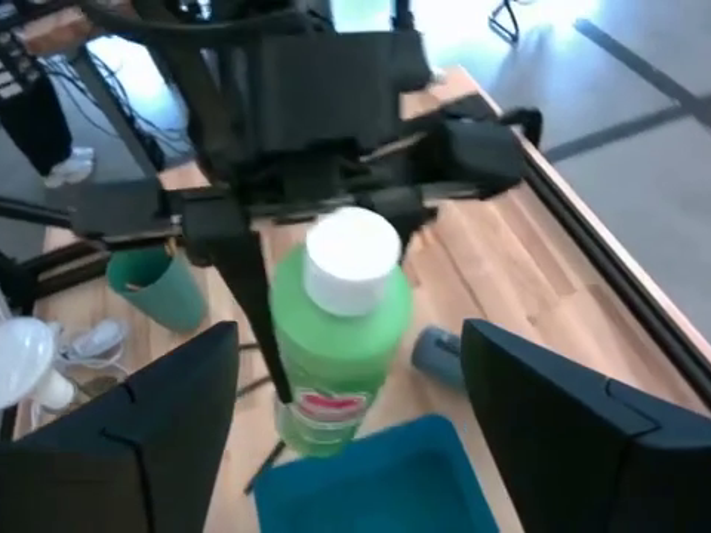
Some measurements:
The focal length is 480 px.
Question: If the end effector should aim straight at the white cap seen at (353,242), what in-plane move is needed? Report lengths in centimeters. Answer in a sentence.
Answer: Jog 0.0 centimeters to the left and 1.3 centimeters up.

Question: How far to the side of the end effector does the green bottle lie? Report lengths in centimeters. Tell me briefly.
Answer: Just about 0.4 centimeters to the left.

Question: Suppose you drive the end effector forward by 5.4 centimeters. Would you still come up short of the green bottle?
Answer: nope

